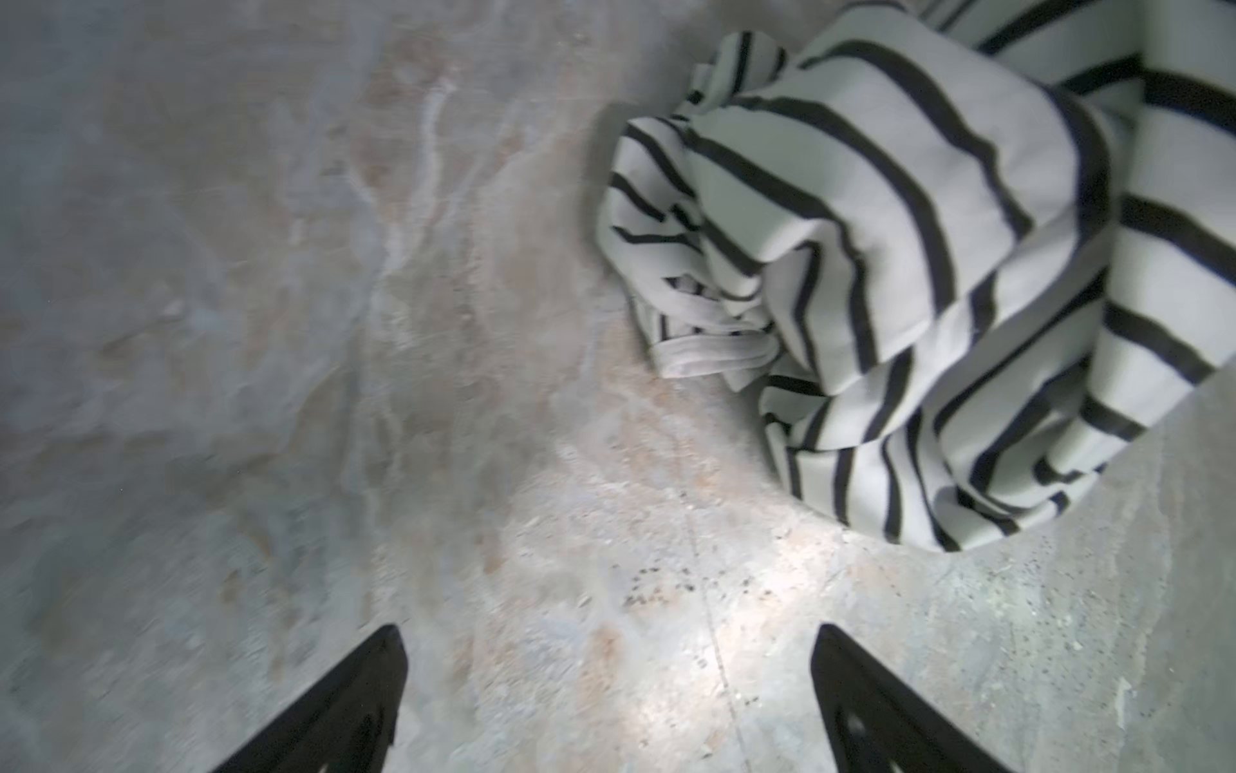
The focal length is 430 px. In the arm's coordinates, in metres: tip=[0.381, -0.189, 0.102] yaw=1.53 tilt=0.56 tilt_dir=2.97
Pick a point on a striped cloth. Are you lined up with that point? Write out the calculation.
Striped cloth: pixel (920, 218)
Spot straight below the gripper: (587, 542)
Offset right in the picture ≈ 0.070 m
Offset up in the picture ≈ 0.087 m
Picture right, in the arm's axes = (cos(yaw), sin(yaw)) = (cos(1.53), sin(1.53)) = (0.041, 0.999)
Picture up, in the arm's axes = (-sin(yaw), cos(yaw)) = (-0.999, 0.041)
Move = offset right × picture right + offset up × picture up = 0.070 × (0.041, 0.999) + 0.087 × (-0.999, 0.041) = (-0.084, 0.073) m
New position = tip + move = (0.381, -0.189) + (-0.084, 0.073) = (0.297, -0.116) m
Distance to move = √((-0.084)² + 0.073²) = 0.111 m
Lined up (within 0.02 m)? 0.111 ≥ 0.02, so no
